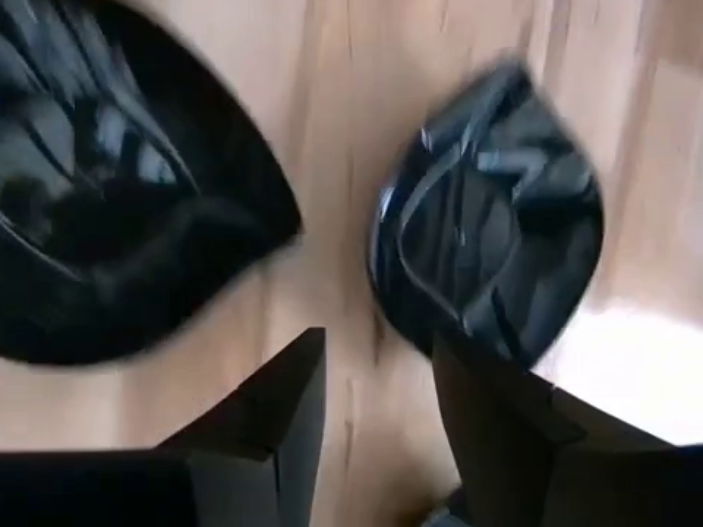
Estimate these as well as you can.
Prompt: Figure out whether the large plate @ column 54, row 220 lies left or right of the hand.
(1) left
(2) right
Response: (1) left

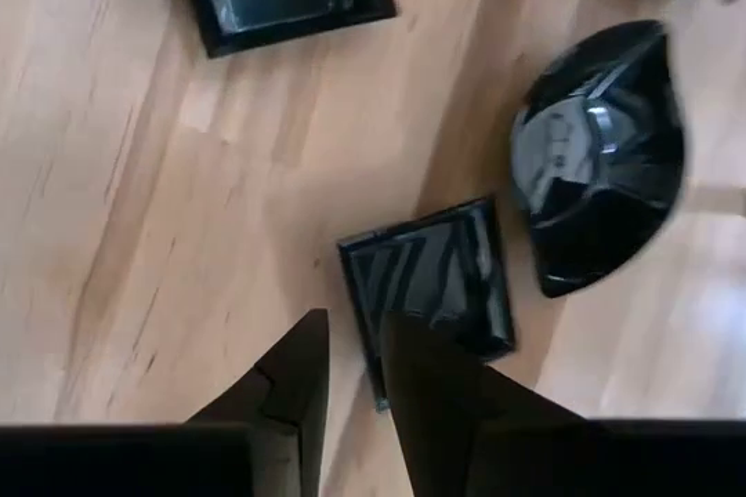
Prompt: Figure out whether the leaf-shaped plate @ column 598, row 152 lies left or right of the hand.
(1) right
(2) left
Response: (1) right

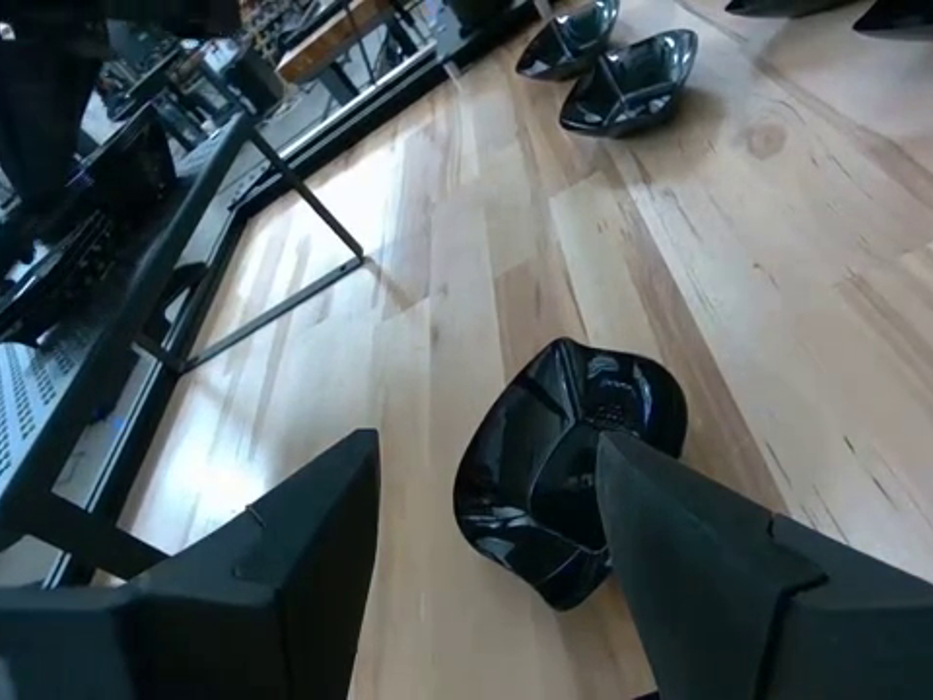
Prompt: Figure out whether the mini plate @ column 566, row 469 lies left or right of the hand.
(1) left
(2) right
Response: (2) right

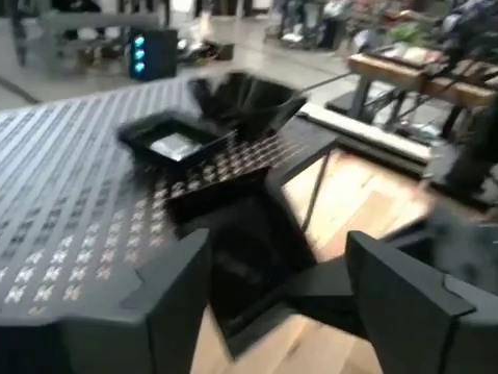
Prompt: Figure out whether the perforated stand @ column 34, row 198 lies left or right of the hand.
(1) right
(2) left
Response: (2) left

